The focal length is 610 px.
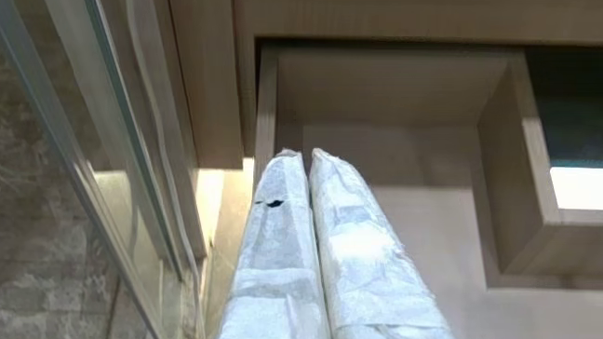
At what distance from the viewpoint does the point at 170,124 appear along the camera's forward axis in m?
0.617

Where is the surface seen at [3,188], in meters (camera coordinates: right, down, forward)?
(-0.477, 0.031, 0.938)

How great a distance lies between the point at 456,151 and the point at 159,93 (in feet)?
1.172

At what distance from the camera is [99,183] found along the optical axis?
1.479 ft

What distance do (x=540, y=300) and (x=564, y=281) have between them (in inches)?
1.40

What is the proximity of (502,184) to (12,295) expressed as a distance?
0.670 metres

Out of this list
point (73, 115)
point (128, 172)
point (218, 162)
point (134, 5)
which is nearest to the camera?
point (73, 115)

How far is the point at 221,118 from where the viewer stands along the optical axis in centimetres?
69.4

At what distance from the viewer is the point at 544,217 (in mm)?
560

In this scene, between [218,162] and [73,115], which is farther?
[218,162]

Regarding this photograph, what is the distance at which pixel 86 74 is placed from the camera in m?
0.420

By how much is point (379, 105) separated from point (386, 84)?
38 mm

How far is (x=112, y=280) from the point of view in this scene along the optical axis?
861 mm

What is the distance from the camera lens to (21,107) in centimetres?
102.3

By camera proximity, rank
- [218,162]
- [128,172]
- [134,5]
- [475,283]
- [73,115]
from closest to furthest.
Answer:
[73,115] < [134,5] < [128,172] < [475,283] < [218,162]

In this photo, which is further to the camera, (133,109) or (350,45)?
(350,45)

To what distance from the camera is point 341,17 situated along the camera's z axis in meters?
0.586

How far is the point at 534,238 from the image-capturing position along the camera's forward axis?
585 mm

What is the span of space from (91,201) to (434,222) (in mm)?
391

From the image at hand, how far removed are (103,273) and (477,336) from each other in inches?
20.83

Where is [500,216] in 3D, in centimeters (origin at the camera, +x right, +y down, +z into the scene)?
(20.8, 5.1, 65.4)

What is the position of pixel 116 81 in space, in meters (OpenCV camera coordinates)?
(-0.150, -0.071, 0.488)

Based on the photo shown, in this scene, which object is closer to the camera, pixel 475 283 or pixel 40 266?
pixel 475 283
